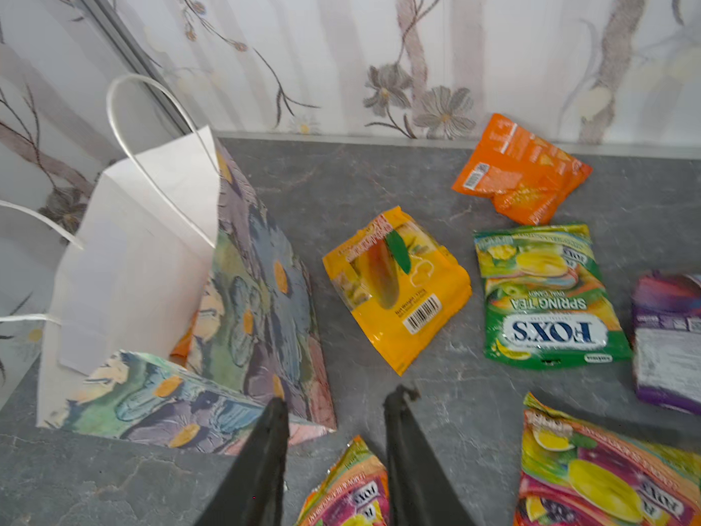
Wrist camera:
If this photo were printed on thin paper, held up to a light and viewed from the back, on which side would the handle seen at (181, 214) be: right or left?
Right.
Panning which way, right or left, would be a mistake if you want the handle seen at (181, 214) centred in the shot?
Right.
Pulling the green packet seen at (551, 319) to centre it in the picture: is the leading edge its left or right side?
Left.
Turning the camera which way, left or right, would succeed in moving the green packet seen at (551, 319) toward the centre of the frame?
Right.
